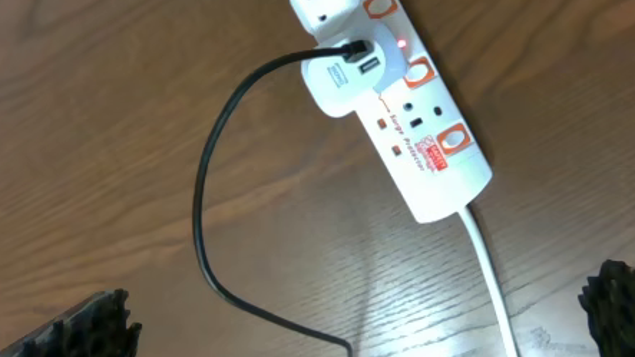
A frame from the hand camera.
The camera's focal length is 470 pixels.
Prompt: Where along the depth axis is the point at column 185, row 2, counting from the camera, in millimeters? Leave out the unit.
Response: 385

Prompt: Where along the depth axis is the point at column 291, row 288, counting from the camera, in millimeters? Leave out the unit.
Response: 417

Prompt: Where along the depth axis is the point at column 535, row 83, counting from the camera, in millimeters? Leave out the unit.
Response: 327

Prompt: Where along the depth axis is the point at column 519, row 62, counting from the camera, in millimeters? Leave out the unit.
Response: 326

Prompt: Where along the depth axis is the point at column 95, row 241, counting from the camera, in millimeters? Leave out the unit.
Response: 464

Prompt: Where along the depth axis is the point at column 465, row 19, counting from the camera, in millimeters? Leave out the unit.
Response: 330

